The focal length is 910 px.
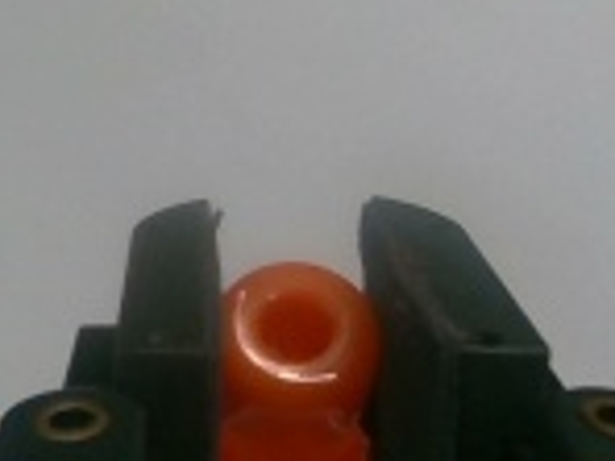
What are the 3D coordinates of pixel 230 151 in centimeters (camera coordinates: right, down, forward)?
(-2.1, -2.1, 23.5)

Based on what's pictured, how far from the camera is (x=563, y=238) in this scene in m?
0.219

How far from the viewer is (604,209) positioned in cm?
22.7

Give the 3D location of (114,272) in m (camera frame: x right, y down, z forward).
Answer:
(-0.045, 0.010, 0.204)

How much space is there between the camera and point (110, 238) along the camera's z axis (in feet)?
0.695

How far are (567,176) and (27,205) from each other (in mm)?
135

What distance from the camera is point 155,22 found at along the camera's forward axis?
0.274 m

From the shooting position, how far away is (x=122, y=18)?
275 mm

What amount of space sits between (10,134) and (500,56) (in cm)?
14.2

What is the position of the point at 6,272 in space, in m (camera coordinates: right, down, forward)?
(-0.070, 0.010, 0.203)

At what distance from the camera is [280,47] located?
0.878 ft

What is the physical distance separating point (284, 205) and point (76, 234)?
5.1cm

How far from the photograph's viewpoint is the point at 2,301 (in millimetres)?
197

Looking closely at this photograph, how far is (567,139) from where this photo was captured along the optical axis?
0.244 meters

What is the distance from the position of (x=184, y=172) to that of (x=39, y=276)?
0.047m

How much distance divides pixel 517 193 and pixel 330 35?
8.0cm

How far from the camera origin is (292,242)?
0.701ft
